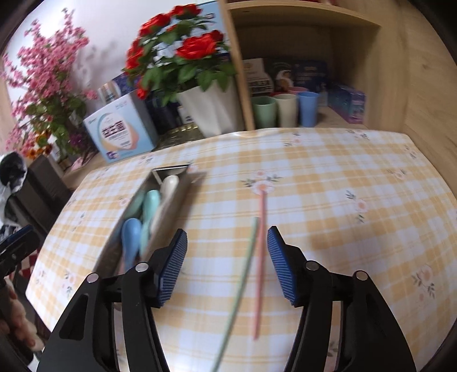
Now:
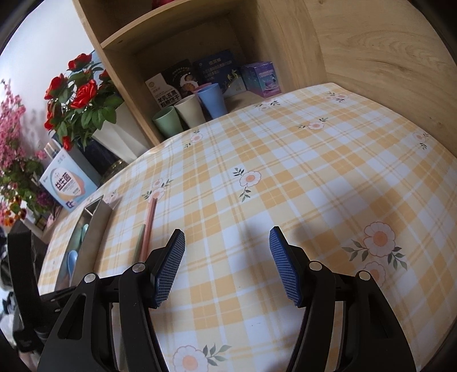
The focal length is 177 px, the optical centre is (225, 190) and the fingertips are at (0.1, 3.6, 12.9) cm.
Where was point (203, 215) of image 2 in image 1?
[326, 226]
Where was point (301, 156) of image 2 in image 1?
[392, 200]
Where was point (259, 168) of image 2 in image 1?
[366, 198]
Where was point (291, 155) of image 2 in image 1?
[386, 195]
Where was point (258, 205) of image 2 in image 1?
[369, 230]
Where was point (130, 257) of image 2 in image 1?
[240, 250]
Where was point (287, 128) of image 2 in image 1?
[380, 169]
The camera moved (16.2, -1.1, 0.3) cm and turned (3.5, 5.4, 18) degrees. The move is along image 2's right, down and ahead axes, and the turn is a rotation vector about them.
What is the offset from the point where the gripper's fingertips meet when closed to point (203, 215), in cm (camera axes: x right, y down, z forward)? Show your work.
Match in image 1: (326, 226)
Lens distortion: too large to triangulate
Depth ≈ 22.6 cm
Right of the camera = (x − centre x) × depth / focal length = (203 − 225) × 22.6 / 177 = -2.8 cm
Down from the camera = (y − centre y) × depth / focal length = (215 − 190) × 22.6 / 177 = 3.2 cm
From the fingertips = (right, down, depth) − fingertips = (-2.8, 3.2, 22.6) − (0.1, 3.6, 12.9) = (-2.9, -0.4, 9.7) cm
Between the fingers? no
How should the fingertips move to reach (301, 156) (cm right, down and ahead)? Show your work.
Match in image 1: (392, 200)
Lens distortion: too large to triangulate
Depth ≈ 23.2 cm
Right of the camera ≈ 10.8 cm
Down from the camera ≈ -4.7 cm
From the fingertips = (right, down, depth) − fingertips = (10.8, -4.7, 23.2) − (0.1, 3.6, 12.9) = (10.7, -8.3, 10.3) cm
Between the fingers? no
